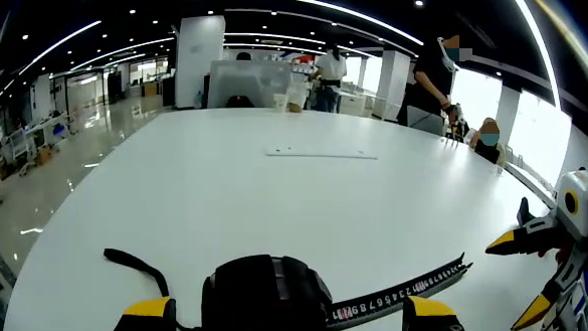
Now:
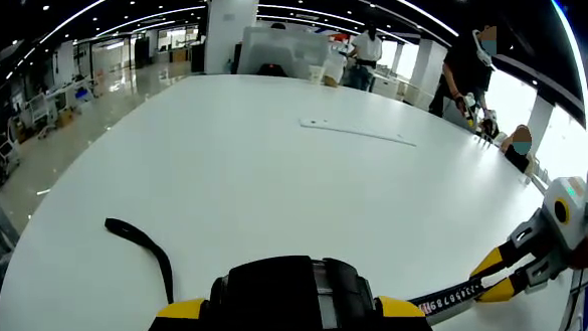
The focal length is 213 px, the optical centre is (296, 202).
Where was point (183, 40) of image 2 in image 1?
[154, 73]
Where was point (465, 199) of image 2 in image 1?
[429, 200]
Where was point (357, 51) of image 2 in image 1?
[320, 73]
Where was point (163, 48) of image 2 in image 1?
[135, 82]
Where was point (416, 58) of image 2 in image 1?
[381, 71]
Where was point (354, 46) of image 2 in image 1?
[317, 68]
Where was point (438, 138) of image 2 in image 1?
[402, 147]
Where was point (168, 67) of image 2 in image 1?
[140, 102]
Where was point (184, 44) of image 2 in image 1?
[155, 78]
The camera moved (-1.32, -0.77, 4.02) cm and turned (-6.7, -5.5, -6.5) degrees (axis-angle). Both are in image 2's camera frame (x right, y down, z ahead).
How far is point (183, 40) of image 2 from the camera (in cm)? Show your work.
Same point in image 1: (154, 73)
Lens distortion: too large to triangulate
Depth ~ 356.1 cm
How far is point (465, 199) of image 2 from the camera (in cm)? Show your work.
Same point in image 1: (429, 200)
Lens distortion: too large to triangulate
Depth ~ 33.5 cm
